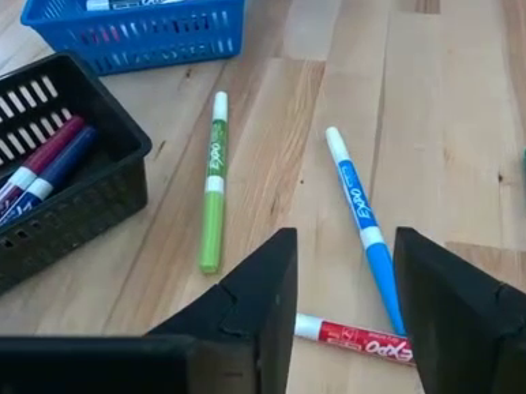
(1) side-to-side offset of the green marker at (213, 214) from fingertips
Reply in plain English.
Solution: I'd say 6.3 cm to the left.
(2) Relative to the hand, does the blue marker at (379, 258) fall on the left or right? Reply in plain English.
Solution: For the blue marker at (379, 258), it's right.
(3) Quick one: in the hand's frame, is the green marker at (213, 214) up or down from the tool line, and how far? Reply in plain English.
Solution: Move 4.9 cm down.
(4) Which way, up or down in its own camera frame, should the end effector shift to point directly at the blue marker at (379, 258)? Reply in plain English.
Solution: The answer is down.
